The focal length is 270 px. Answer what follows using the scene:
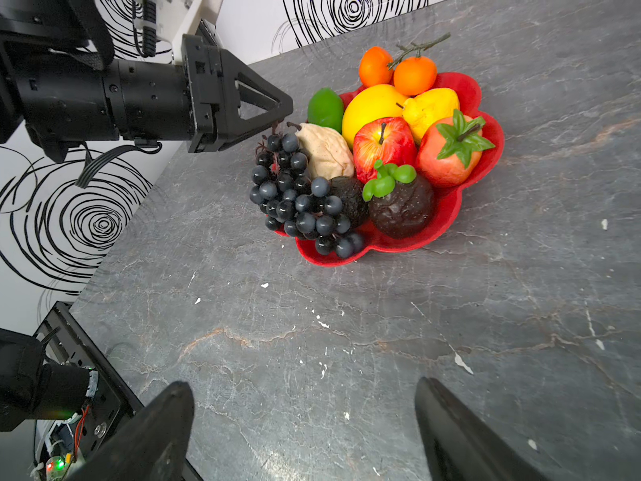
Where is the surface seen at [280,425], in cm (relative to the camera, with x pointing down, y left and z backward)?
(16.4, 3.9, -25.4)

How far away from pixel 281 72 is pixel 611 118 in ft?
1.839

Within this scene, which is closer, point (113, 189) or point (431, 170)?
point (431, 170)

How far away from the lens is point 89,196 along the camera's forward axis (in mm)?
592

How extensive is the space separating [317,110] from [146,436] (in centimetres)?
34.6

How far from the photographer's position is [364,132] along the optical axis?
28.8 cm

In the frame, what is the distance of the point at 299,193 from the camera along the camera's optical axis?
0.840 ft

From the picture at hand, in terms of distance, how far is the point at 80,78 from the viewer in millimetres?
175

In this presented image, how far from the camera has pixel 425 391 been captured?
3.60 inches

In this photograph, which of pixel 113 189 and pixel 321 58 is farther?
pixel 113 189

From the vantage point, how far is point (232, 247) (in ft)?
1.318

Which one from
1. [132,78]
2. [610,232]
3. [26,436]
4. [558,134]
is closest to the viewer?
[132,78]

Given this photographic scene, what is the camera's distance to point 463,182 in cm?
24.6

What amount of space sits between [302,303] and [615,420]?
9.44 inches

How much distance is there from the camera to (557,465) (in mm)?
177

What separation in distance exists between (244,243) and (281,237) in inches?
2.65

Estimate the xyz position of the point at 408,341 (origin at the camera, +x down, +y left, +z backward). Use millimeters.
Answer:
(83, -77, -243)

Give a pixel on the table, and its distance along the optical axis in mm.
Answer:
(385,333), 254 mm

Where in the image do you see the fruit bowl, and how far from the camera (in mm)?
(468, 89), 285 mm
